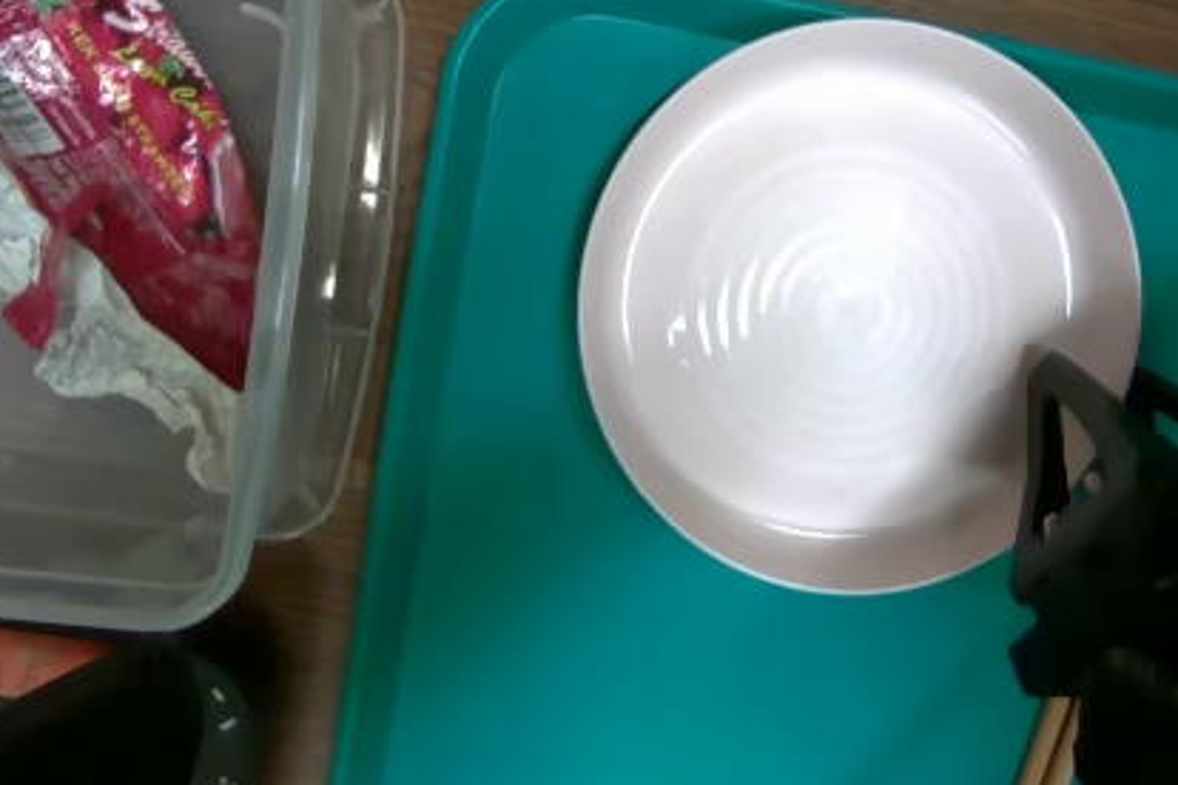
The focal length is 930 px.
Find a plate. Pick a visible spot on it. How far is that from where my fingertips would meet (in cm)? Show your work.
Where the fingertips would meet: at (633, 685), depth: about 9.5 cm
Plate: at (863, 231), depth: about 31.4 cm
Forward = object depth - fingertip depth = 31.4 - 9.5 = 21.9 cm
Right of the fingertips: about 7.6 cm
Down from the fingertips: about -7.7 cm
Distance = sqrt(forward^2 + right^2 + down^2) = sqrt(21.9^2 + 7.6^2 + (-7.7)^2) = 24.4 cm
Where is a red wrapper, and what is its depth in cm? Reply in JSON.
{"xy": [75, 66], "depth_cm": 27.0}
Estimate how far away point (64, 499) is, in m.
0.302
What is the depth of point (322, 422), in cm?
31.0
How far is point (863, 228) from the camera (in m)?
0.314
